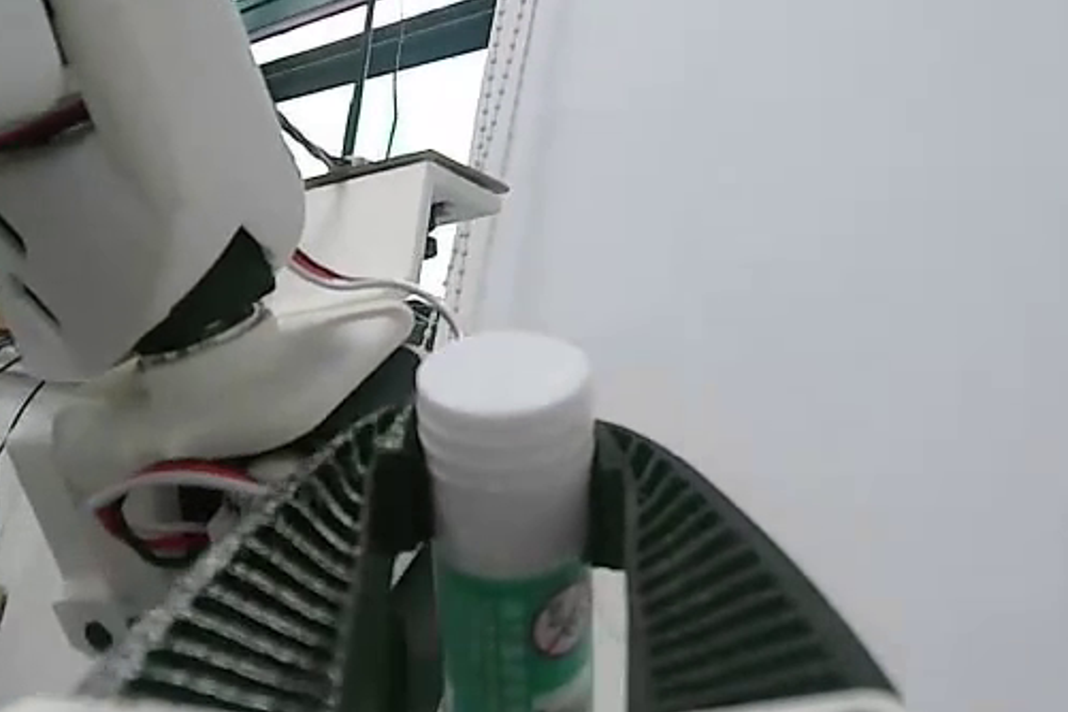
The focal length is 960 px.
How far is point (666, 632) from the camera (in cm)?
8.7
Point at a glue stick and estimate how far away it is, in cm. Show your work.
Pixel: (506, 578)
Endpoints: (435, 538), (585, 538)
Span in the image = 585 - 435 = 150 px
Actual span ≈ 1.8 cm
Depth = focal length * actual span / span in the image = 960 * 1.8 / 150 = 11.5 cm
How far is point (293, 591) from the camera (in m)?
0.089
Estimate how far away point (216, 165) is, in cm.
13.2
